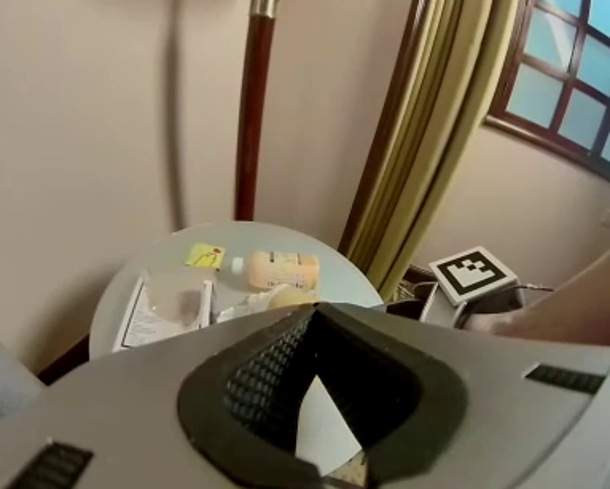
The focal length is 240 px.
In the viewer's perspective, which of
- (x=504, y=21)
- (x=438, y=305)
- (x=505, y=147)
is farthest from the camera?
(x=505, y=147)

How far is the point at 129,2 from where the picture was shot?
293 millimetres

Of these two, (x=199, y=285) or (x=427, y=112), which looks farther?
(x=427, y=112)

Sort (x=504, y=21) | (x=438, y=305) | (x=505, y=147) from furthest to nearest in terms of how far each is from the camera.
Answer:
1. (x=505, y=147)
2. (x=504, y=21)
3. (x=438, y=305)

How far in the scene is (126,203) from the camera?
624 mm

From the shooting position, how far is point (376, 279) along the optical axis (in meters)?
1.07

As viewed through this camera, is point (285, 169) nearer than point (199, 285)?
No

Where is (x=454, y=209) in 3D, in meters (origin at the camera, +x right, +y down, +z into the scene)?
(0.718, -0.140, 1.029)

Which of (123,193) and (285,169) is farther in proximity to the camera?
(285,169)

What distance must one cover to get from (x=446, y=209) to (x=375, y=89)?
696 mm

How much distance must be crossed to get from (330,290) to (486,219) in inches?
38.67

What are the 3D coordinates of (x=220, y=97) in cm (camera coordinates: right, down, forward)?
(-32.6, -53.2, 75.5)

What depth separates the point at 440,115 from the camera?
0.63 metres

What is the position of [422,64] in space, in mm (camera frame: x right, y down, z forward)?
(381, -552, 566)

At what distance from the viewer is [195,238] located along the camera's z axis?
51.5 centimetres

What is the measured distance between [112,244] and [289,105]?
2.512ft

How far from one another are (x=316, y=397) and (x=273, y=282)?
0.20 m

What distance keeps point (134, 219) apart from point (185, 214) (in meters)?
0.24

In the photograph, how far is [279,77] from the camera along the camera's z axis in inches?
28.79

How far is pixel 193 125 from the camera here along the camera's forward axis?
0.71m

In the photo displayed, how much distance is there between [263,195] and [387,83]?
69.9 cm

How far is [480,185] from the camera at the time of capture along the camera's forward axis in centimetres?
91.9

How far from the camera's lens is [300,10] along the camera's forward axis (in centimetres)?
56.2
